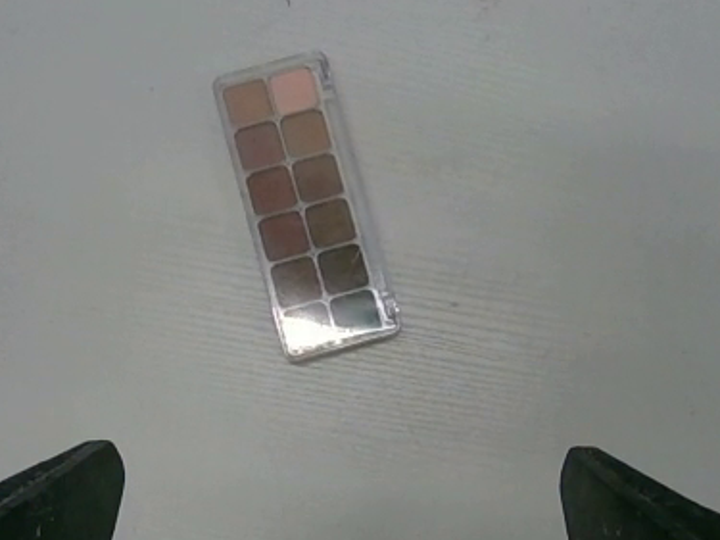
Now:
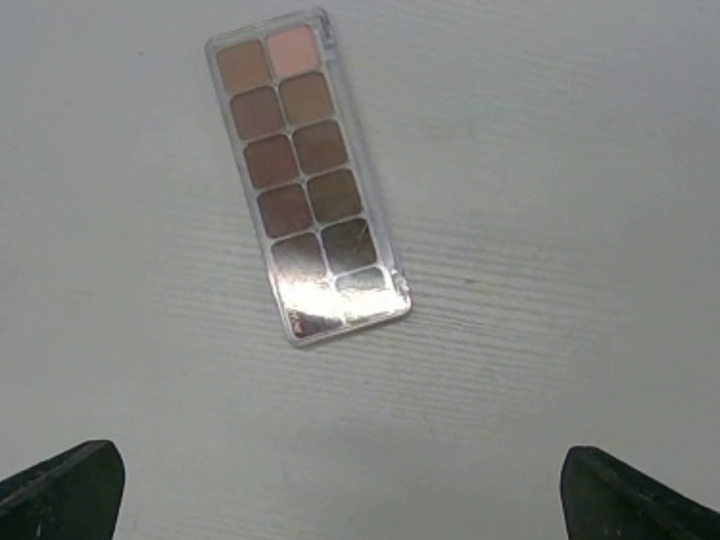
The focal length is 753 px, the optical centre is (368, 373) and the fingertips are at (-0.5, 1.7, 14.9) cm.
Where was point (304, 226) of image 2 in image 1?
[302, 250]
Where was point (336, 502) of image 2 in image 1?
[327, 509]
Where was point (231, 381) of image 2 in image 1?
[229, 393]
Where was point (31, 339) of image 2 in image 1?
[34, 350]
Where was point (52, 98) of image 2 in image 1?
[65, 126]
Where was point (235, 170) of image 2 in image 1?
[238, 197]
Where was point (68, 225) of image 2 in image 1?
[75, 245]
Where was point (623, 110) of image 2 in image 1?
[593, 151]
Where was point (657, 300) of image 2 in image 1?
[625, 324]
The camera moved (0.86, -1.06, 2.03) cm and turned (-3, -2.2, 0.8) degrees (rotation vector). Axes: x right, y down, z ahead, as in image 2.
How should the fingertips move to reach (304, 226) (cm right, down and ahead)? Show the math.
Match in image 1: (302, 250)
Lens distortion: small
Corrected for the turn = (302, 250) rotated by (3, 2.2, -0.8) degrees = (329, 210)
Parallax in x = 329 − 304 = 25 px
Pixels from centre = 329 − 368 = -39 px
Depth = (focal length × move right − pixels from centre × move ahead) / parallax = (753 × 0.86 − (-39) × 2.03) / 25 = (647.58 − (-79.17)) / 25 = 726.75 / 25 = 29.1 cm
Right of the camera = (x − centre x) × depth / focal length = (304 − 368) × 29.1 / 753 = -2.5 cm
Down from the camera = (y − centre y) × depth / focal length = (226 − 373) × 29.1 / 753 = -5.7 cm
From the fingertips = (right, down, depth) − fingertips = (-2.5, -5.7, 29.1) − (-0.5, 1.7, 14.9) = (-2.0, -7.4, 14.2) cm
Between the fingers? no
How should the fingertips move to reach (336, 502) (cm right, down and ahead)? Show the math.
Match in image 1: (327, 509)
Lens distortion: small
Corrected for the turn = (327, 509) rotated by (3, 2.2, -0.8) degrees = (358, 469)
Parallax in y = 469 − 502 = -33 px
Pixels from centre = 469 − 373 = 96 px
Depth = (focal length × move down − pixels from centre × move ahead) / parallax = (753 × (-1.06) − 96 × 2.03) / (-33) = (-798.18 − 194.88) / (-33) = -993.06 / (-33) = 30.1 cm
Right of the camera = (x − centre x) × depth / focal length = (336 − 368) × 30.1 / 753 = -1.3 cm
Down from the camera = (y − centre y) × depth / focal length = (502 − 373) × 30.1 / 753 = 5.2 cm
From the fingertips = (right, down, depth) − fingertips = (-1.3, 5.2, 30.1) − (-0.5, 1.7, 14.9) = (-0.8, 3.5, 15.2) cm
Between the fingers? no
